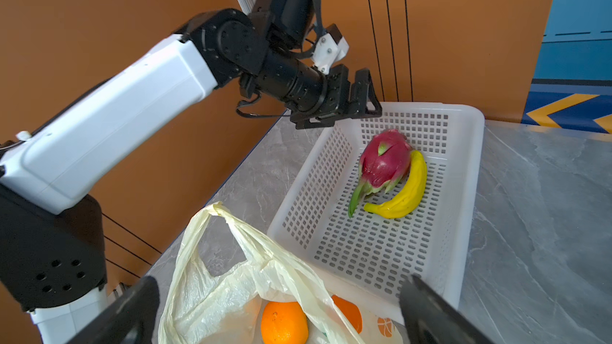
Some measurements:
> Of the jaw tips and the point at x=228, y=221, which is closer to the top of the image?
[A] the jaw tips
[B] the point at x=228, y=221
[B]
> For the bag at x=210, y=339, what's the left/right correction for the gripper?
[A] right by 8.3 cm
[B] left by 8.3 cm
[B]
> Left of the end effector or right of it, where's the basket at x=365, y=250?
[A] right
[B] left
[A]
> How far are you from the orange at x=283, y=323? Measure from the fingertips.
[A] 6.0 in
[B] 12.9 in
[B]
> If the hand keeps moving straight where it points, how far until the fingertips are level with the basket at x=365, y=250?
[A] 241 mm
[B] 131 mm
[A]
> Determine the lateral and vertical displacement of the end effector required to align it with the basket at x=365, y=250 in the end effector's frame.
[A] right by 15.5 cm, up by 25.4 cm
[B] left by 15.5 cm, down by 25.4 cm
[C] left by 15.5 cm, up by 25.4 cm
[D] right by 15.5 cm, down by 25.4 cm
[D]
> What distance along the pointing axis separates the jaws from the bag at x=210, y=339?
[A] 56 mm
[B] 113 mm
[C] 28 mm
[B]
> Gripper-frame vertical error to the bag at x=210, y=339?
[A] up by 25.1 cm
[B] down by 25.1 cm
[B]
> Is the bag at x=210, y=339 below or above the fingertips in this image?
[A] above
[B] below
[B]
